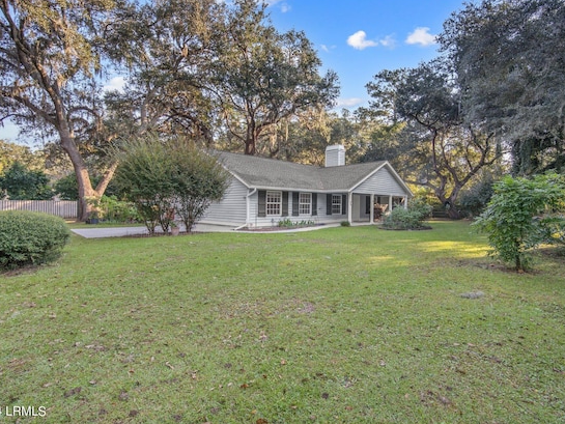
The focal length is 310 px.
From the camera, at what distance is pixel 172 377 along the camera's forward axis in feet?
8.79

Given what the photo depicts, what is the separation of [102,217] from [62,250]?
12635 mm

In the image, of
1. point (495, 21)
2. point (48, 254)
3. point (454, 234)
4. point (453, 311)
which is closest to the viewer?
point (453, 311)

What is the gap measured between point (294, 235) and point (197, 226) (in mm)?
6424

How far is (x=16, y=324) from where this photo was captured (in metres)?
3.71

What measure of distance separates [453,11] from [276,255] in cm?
1645

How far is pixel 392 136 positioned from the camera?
91.3 feet

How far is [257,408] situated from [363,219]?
2039cm

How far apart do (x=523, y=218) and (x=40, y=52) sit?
67.4 ft

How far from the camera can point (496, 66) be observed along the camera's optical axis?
9957 millimetres

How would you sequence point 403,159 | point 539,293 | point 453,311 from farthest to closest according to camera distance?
point 403,159, point 539,293, point 453,311

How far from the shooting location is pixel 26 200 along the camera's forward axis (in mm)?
21056

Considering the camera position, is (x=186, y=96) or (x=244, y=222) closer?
(x=244, y=222)

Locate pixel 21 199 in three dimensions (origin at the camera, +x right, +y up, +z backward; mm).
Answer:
(-17816, 857, -21704)

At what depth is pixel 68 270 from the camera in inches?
238

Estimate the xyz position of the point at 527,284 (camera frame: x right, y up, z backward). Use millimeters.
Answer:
(4390, -1301, -5302)

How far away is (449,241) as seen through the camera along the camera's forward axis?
11.0 meters

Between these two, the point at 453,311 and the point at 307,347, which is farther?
the point at 453,311

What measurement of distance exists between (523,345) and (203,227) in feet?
46.2

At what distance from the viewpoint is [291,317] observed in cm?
392

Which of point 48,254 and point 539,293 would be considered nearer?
point 539,293

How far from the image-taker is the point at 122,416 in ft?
7.35

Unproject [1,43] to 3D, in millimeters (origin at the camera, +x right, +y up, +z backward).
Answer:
(-13521, 8158, -15302)
